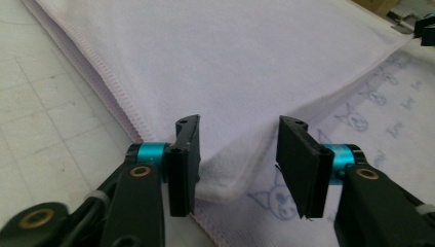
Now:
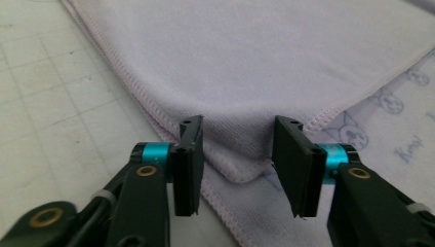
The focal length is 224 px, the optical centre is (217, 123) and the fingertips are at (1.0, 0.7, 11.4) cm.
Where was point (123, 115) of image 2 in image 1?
[110, 141]
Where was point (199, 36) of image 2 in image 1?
[183, 61]
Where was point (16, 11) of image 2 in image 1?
out of view
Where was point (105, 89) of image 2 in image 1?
[90, 114]
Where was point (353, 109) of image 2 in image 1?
[326, 128]
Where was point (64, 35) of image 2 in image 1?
[44, 59]
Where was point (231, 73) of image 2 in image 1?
[214, 96]
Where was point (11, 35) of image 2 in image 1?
out of view
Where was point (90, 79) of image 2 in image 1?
[74, 104]
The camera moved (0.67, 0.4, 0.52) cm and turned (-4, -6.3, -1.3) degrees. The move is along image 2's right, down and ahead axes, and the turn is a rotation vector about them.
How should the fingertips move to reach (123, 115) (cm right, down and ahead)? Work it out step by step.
Match in image 1: (110, 141)
Lens distortion: small
Corrected for the turn = (110, 141) rotated by (4, 6.3, 1.3) degrees = (139, 123)
Shift in x = 139 - 123 = 16 px
Pixels from centre = 139 - 217 = -78 px
Depth = (focal length × move right - pixels from centre × move ahead) / shift = (224 × 0.67 - (-78) × 0.52) / 16 = (150.08 - (-40.56)) / 16 = 190.64 / 16 = 11.9 cm
Right of the camera = (x - centre x) × depth / focal length = (123 - 217) × 11.9 / 224 = -5.0 cm
Down from the camera = (y - centre y) × depth / focal length = (115 - 123) × 11.9 / 224 = -0.4 cm
Offset = (right, down, depth) - fingertips = (-5.0, -0.4, 11.9) - (1.0, 0.7, 11.4) = (-6.0, -1.1, 0.5) cm
Would closing now pinch that exact spot? no
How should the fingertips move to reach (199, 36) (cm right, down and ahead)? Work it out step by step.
Match in image 1: (183, 61)
Lens distortion: small
Corrected for the turn = (183, 61) rotated by (4, 6.3, 1.3) degrees = (209, 44)
Shift in x = 209 - 199 = 10 px
Pixels from centre = 209 - 217 = -8 px
Depth = (focal length × move right - pixels from centre × move ahead) / shift = (224 × 0.67 - (-8) × 0.52) / 10 = (150.08 - (-4.16)) / 10 = 154.24 / 10 = 15.4 cm
Right of the camera = (x - centre x) × depth / focal length = (199 - 217) × 15.4 / 224 = -1.2 cm
Down from the camera = (y - centre y) × depth / focal length = (36 - 123) × 15.4 / 224 = -6.0 cm
Offset = (right, down, depth) - fingertips = (-1.2, -6.0, 15.4) - (1.0, 0.7, 11.4) = (-2.2, -6.7, 4.0) cm
Would closing now pinch that exact spot? no
